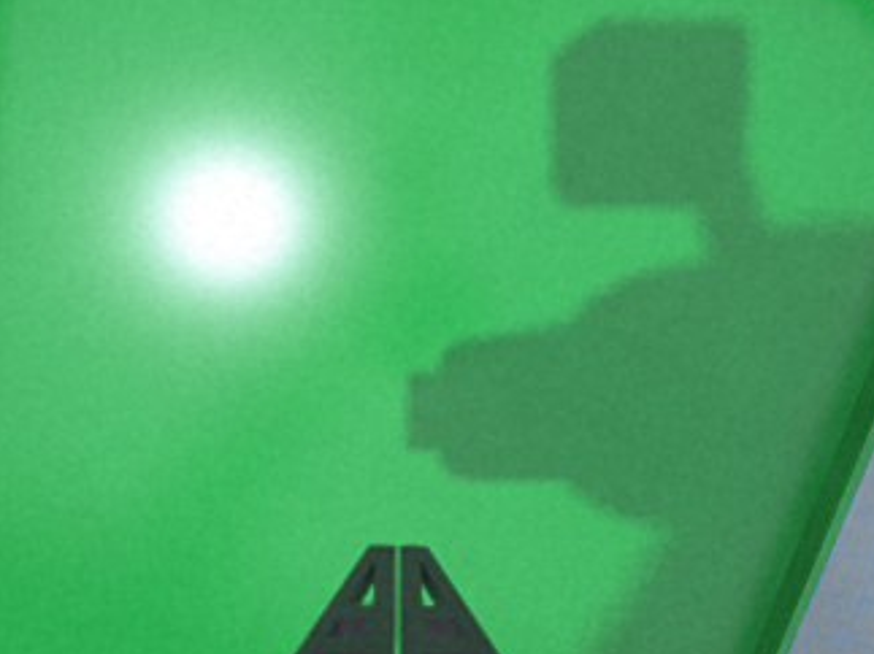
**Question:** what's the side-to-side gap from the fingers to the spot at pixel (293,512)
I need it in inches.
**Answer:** left by 1.3 inches

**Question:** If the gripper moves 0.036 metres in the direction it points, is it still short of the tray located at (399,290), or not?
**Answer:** yep

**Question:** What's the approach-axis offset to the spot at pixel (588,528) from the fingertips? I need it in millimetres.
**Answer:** approximately 57 millimetres

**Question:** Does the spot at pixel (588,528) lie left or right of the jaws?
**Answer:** right

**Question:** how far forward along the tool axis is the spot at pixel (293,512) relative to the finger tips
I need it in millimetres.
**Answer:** approximately 57 millimetres

